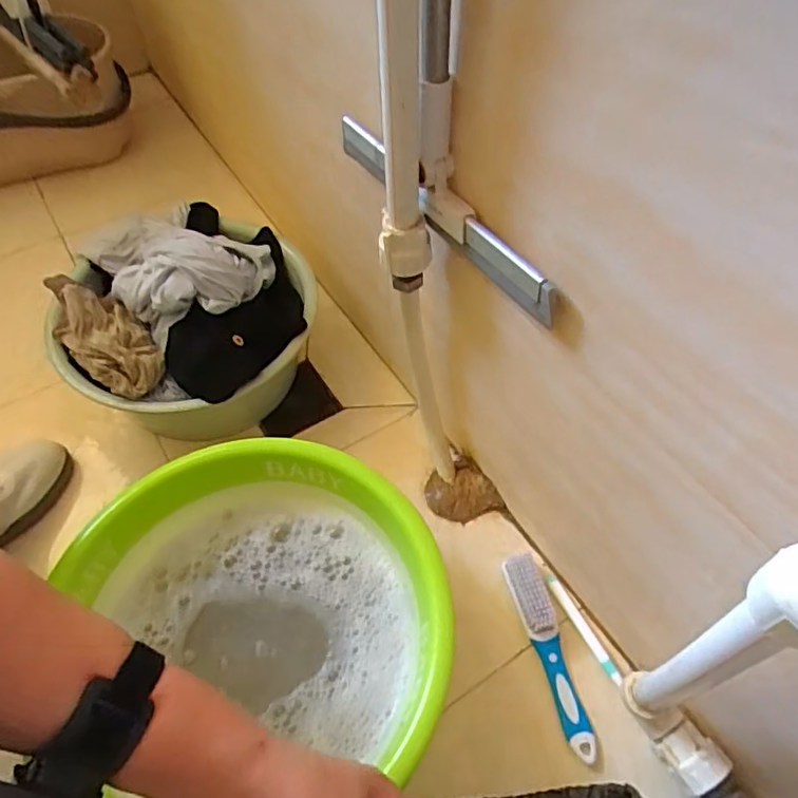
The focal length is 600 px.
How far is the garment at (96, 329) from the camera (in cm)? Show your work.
Edges: (44, 278), (155, 388)
Real size across the line of sight ≈ 17.1 cm
Size in the image = √((155 − 44)² + (388 − 278)²) = 156 px
Distance from the camera = focal length × real size ÷ size in the image = 600 × 17.1 ÷ 156 = 65.8 cm
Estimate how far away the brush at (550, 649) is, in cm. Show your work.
Edges: (515, 555), (594, 765)
Real size across the line of sight ≈ 21.7 cm
Size in the image = √((594 − 515)² + (765 − 555)²) = 224 px
Distance from the camera = focal length × real size ÷ size in the image = 600 × 21.7 ÷ 224 = 58.1 cm
